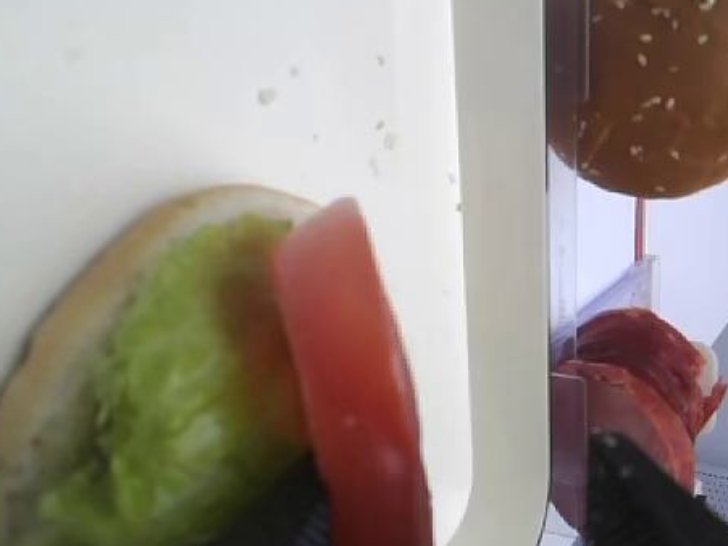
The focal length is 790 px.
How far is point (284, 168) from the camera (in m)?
0.165
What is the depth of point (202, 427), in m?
0.103
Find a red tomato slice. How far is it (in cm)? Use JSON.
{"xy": [336, 315], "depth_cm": 10.6}
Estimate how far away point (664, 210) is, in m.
0.437
